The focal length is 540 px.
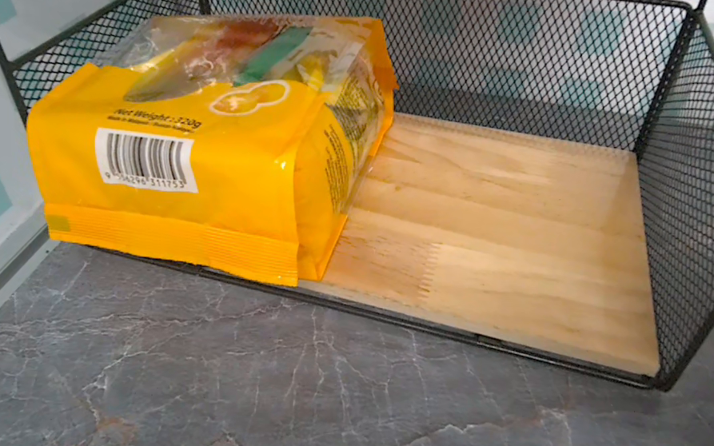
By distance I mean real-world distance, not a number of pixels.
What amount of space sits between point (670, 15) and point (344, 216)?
0.201 metres

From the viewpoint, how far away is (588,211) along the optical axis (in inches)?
11.51

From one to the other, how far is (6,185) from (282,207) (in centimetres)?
25.0

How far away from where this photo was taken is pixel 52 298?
26.1cm

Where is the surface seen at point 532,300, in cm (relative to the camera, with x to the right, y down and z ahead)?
(8.1, 3.4, 25.0)

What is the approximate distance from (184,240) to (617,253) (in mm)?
208

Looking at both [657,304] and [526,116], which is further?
[526,116]

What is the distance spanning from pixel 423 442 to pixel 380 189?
0.135m

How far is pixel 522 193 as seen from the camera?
303 mm

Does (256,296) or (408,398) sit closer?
(408,398)

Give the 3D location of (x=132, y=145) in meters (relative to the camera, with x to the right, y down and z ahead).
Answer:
(-0.093, -0.030, 0.222)

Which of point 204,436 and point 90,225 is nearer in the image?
point 204,436

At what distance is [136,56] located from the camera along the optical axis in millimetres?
276

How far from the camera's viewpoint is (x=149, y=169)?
22.2 centimetres

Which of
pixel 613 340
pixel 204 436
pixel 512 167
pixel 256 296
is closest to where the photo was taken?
pixel 204 436

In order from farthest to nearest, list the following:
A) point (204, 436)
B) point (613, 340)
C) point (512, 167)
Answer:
point (512, 167) → point (613, 340) → point (204, 436)

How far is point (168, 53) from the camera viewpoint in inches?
10.88

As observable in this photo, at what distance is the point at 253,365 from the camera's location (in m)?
0.237

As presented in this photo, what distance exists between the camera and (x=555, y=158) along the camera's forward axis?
324mm

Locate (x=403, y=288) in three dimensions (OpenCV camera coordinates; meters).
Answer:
(0.022, 0.029, 0.254)

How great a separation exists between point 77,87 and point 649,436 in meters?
0.286

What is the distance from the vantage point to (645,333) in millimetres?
235

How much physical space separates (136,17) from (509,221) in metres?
0.233
